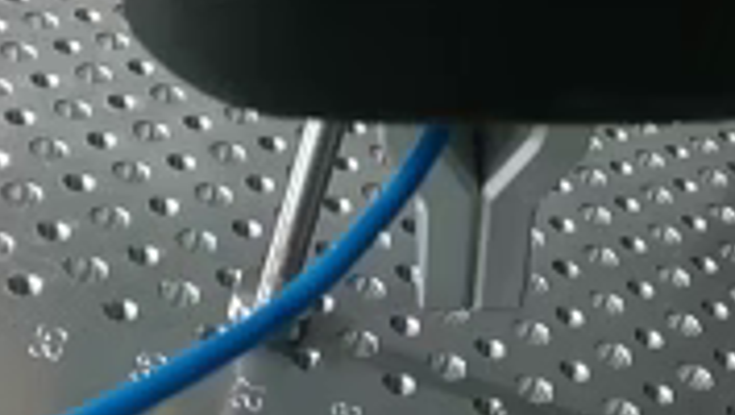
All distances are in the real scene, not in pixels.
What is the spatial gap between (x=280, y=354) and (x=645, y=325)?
0.096m

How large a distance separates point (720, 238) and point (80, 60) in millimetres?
181

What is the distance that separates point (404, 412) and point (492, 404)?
22 millimetres

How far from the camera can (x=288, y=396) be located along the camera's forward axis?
0.252 meters

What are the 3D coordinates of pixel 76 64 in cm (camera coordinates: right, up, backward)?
(-7.7, 3.8, -33.3)

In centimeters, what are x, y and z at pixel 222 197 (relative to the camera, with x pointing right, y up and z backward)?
(-3.5, 0.3, -30.5)

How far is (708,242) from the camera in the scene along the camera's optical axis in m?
0.346

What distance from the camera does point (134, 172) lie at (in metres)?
0.304

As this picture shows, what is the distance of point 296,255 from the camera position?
0.845 ft

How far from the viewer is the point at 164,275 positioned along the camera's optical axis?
27.2 centimetres

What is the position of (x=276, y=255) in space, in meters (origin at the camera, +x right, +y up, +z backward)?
(-0.019, -0.010, -0.258)

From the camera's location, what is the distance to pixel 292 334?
0.265m

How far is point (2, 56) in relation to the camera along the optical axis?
1.075 ft

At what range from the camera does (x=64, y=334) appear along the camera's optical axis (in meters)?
0.249

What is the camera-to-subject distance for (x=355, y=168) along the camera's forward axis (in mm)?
331

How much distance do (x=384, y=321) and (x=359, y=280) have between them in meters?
0.015

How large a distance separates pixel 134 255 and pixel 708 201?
0.174 meters
